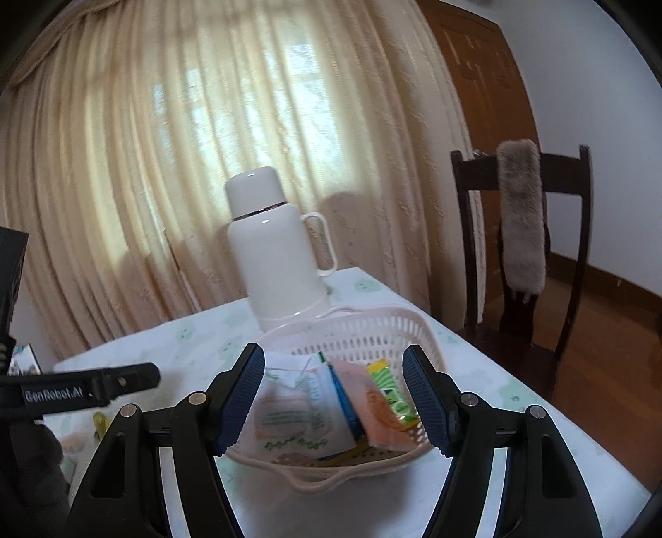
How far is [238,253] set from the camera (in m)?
0.350

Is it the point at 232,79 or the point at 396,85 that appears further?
the point at 396,85

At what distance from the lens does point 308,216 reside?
0.364m

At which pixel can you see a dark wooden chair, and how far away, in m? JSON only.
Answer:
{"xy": [517, 318], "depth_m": 0.577}

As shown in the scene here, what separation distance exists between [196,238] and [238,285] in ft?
0.879

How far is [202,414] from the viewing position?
0.066m

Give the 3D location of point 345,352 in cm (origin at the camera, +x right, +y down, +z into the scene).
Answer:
(1.4, 7.4, 25.4)

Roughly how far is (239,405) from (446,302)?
1.232 meters

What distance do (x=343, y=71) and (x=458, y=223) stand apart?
793mm

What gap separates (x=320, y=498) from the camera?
13.9 centimetres

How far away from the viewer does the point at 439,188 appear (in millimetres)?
957

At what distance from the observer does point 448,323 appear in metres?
1.179

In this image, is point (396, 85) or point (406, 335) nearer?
point (406, 335)

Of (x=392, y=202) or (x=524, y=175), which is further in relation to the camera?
(x=392, y=202)

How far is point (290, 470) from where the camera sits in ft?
0.346

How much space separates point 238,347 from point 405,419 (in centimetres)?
28.5

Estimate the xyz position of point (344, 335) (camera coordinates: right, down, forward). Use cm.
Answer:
(1.3, 5.6, 25.3)

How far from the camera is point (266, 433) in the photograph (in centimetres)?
14.8

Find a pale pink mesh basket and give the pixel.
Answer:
(372, 327)
